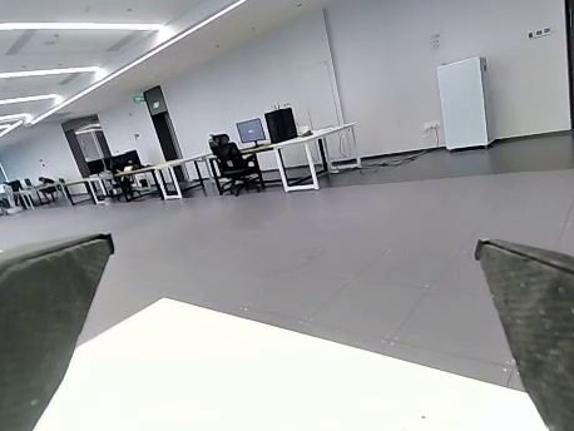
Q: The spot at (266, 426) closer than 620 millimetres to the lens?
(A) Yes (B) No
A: (A) Yes
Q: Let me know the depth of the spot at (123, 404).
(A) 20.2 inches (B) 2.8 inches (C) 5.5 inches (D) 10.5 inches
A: (A) 20.2 inches
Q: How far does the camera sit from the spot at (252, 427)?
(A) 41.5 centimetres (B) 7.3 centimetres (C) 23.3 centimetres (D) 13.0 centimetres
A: (A) 41.5 centimetres
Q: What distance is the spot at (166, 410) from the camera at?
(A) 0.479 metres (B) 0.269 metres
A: (A) 0.479 metres
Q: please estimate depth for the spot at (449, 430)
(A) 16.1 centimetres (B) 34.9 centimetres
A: (B) 34.9 centimetres
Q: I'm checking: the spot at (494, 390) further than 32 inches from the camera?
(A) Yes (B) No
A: (B) No
